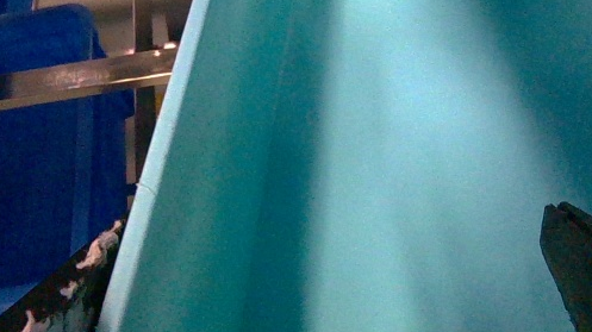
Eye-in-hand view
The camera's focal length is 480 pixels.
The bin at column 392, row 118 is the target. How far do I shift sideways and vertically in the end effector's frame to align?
right: 3.0 centimetres / down: 3.7 centimetres
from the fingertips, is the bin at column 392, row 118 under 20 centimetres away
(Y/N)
Y
